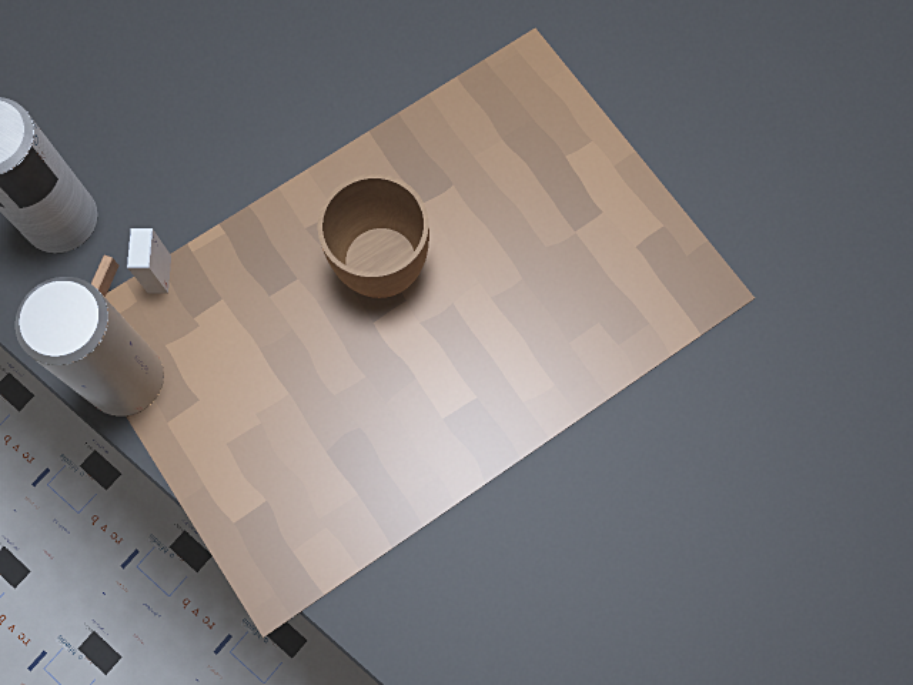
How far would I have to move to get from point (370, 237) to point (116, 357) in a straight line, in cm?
20.2
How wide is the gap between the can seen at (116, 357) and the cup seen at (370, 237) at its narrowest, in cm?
12.8
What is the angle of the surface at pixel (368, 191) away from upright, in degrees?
2
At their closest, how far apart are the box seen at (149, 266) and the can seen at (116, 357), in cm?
3.6
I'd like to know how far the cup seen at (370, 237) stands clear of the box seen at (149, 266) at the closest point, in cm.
11.2
